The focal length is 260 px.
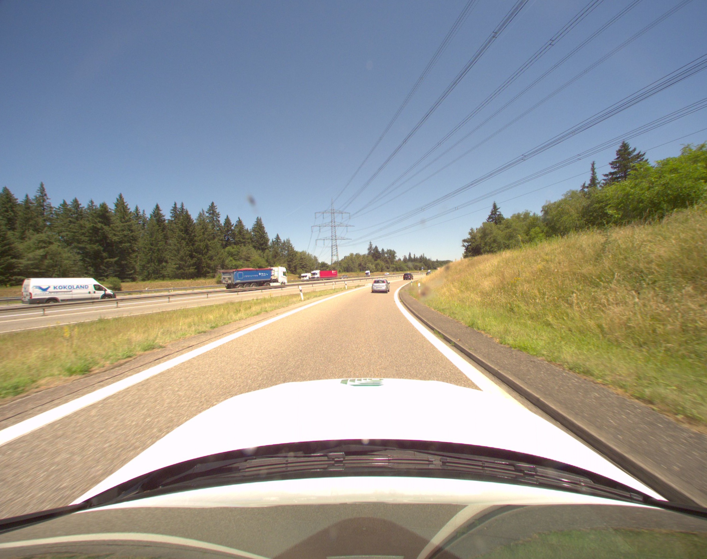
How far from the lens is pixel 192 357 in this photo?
5219mm

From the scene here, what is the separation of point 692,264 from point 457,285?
533 inches

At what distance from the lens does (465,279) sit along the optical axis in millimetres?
20666

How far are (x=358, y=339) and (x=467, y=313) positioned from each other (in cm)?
469

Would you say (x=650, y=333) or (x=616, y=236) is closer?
(x=650, y=333)

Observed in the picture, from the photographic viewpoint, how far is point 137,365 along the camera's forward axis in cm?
479

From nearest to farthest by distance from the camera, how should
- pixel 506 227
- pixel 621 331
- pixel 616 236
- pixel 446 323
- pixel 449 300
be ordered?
1. pixel 621 331
2. pixel 446 323
3. pixel 616 236
4. pixel 449 300
5. pixel 506 227

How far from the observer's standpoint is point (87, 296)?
27.7m

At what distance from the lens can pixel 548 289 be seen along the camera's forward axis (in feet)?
30.3

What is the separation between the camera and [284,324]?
30.1ft

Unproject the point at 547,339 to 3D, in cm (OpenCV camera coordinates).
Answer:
(401, 129, 561)

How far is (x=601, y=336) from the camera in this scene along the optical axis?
5290 mm

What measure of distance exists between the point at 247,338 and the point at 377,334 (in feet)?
11.6

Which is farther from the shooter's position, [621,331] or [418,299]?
[418,299]

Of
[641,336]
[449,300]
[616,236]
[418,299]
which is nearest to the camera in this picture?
[641,336]

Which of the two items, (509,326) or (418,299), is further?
(418,299)

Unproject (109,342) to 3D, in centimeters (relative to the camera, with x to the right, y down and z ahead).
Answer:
(-595, 152, 633)

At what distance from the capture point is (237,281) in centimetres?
3868

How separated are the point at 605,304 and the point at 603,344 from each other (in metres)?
2.57

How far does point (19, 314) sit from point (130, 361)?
1084 inches

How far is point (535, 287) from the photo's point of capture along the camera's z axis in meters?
10.1

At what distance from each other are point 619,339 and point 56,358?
1025 centimetres

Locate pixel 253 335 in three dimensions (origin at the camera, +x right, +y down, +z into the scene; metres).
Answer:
(-2.90, 1.57, 7.33)
